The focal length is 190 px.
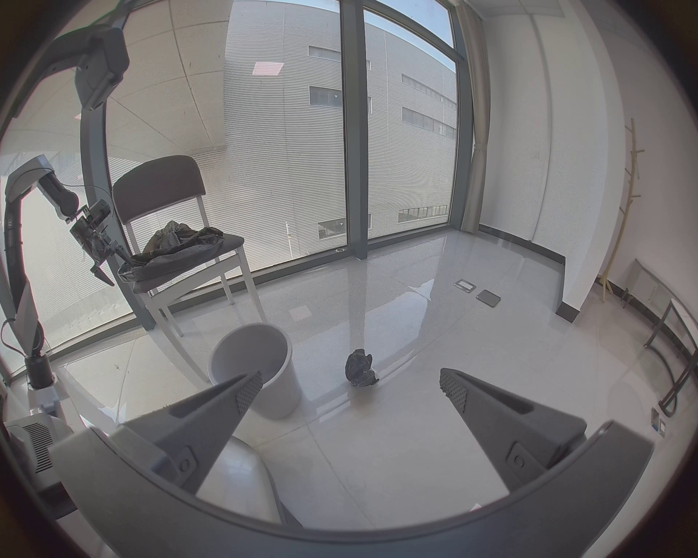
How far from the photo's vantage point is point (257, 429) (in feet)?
1.446

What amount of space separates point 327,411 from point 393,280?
32.83 inches

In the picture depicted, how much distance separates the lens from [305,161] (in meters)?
1.037

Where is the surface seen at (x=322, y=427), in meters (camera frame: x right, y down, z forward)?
(-0.077, 0.439, 0.465)

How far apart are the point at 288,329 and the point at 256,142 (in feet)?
3.321

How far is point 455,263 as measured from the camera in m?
1.336

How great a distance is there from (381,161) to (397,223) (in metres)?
0.584

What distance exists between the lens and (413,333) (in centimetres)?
77.4

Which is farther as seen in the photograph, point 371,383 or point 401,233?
point 401,233

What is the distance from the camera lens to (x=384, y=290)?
1.057 metres

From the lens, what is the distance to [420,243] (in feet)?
5.453

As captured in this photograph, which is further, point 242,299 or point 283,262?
point 283,262

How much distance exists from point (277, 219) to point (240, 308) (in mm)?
577

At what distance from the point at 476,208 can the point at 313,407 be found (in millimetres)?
2382

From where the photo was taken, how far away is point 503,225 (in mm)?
1821

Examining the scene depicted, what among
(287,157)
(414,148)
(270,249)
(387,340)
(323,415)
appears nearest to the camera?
(323,415)

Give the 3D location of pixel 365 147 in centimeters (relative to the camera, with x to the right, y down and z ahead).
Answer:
(11.0, -82.0, 102.3)

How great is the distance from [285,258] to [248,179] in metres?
0.551

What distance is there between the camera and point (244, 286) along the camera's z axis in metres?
1.073

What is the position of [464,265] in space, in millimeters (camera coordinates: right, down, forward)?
(888, -109, 1302)

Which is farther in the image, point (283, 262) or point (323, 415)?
point (283, 262)

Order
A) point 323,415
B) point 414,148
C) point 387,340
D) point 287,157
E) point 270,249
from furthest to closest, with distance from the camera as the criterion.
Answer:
point 414,148, point 270,249, point 287,157, point 387,340, point 323,415

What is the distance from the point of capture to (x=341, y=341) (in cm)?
75.5
